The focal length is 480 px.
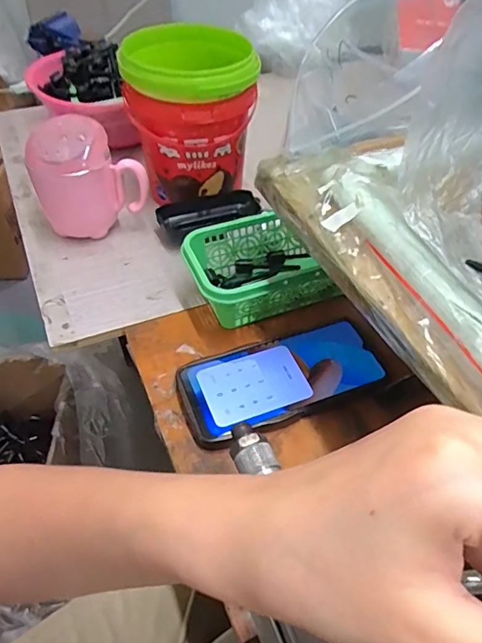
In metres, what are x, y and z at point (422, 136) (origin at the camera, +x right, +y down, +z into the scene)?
(0.092, -0.093, 0.249)

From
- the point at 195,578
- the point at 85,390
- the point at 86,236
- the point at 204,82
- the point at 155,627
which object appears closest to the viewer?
the point at 195,578

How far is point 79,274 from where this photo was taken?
1.641 feet

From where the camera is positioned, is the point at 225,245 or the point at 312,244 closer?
the point at 312,244

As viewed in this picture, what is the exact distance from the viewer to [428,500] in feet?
0.37

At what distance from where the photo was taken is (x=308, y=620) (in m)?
0.13

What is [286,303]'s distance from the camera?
0.44 metres

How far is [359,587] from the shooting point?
0.12m

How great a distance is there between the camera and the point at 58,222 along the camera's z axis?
51.6 cm

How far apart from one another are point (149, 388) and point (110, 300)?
11.3 centimetres

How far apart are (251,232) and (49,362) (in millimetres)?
450

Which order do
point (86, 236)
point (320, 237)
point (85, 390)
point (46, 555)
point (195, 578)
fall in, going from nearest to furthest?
point (195, 578), point (46, 555), point (320, 237), point (86, 236), point (85, 390)

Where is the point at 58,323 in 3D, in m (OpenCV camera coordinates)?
(-0.167, 0.002, 0.450)

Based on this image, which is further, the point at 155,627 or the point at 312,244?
the point at 155,627

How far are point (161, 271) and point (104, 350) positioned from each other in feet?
2.90

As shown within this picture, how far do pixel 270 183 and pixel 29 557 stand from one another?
0.29 m

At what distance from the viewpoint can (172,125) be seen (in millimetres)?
482

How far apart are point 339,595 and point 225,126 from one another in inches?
17.96

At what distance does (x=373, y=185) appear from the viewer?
32.3 centimetres

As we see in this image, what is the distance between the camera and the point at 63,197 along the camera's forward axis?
1.619 feet

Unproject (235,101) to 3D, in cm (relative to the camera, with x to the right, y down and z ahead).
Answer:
(-0.4, -20.9, 47.8)

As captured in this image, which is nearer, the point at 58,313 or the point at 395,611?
the point at 395,611

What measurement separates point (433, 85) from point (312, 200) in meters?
0.12
